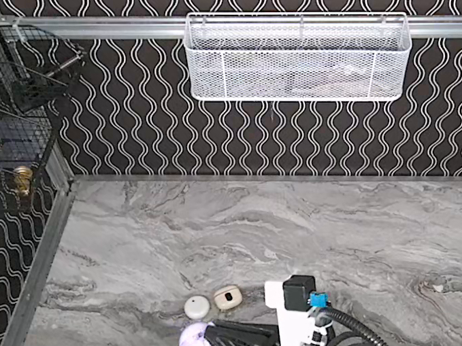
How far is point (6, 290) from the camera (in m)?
1.034
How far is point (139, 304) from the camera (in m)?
1.017
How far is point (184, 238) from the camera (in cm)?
112.0
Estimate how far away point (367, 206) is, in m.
1.179
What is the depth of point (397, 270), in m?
1.070
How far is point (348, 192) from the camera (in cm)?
120.4
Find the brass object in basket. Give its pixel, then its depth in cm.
(22, 173), 83.4 cm
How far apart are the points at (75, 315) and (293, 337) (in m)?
0.631
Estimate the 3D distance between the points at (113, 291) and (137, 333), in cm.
11.8
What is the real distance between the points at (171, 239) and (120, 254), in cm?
11.3
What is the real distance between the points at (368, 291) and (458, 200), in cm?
34.8
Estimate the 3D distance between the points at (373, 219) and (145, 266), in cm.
51.2
